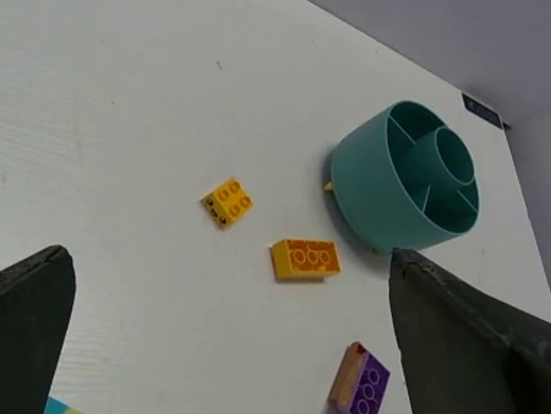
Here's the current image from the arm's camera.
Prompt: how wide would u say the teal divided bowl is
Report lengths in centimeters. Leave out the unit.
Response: 14.7

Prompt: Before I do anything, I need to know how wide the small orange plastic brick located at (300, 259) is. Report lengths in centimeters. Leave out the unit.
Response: 3.7

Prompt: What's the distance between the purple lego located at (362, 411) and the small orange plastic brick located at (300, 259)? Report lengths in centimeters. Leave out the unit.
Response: 13.9

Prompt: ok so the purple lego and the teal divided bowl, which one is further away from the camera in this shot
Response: teal divided bowl

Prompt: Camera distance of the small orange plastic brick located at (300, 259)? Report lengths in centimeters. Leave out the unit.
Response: 51.6

